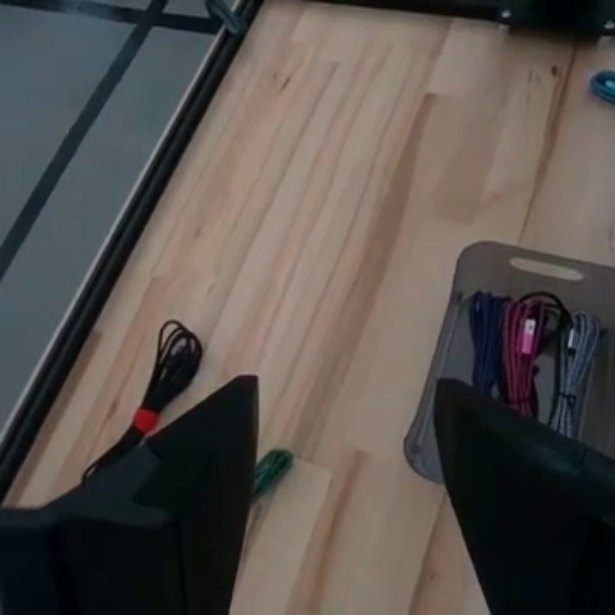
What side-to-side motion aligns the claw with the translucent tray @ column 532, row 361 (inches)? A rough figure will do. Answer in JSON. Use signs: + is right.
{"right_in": 7}
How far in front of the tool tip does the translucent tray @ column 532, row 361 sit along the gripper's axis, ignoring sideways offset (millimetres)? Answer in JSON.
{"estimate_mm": 333}
